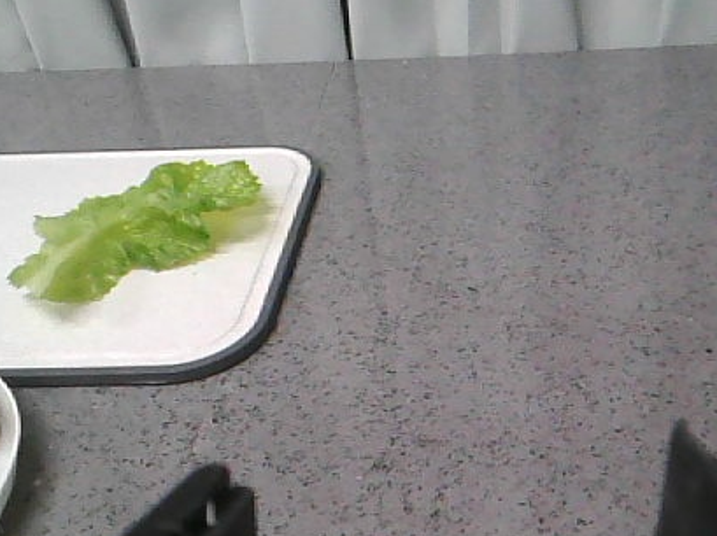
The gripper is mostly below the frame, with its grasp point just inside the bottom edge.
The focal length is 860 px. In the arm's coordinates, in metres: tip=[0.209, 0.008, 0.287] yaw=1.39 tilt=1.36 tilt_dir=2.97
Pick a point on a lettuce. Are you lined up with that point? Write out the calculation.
Lettuce: at (149, 226)
Going straight down, the gripper lands: below the picture
Offset right in the picture ≈ -0.181 m
Offset up in the picture ≈ 0.357 m
Picture right, in the arm's axes = (cos(yaw), sin(yaw)) = (cos(1.39), sin(1.39)) = (0.180, 0.984)
Picture up, in the arm's axes = (-sin(yaw), cos(yaw)) = (-0.984, 0.180)
Move = offset right * picture right + offset up * picture up = -0.181 * (0.180, 0.984) + 0.357 * (-0.984, 0.180) = (-0.384, -0.114) m
New position = tip + move = (0.209, 0.008) + (-0.384, -0.114) = (-0.175, -0.106) m
Distance to move = sqrt((-0.384)^2 + (-0.114)^2) = 0.401 m
Lined up (within 0.02 m)? 0.401 >= 0.02, so no
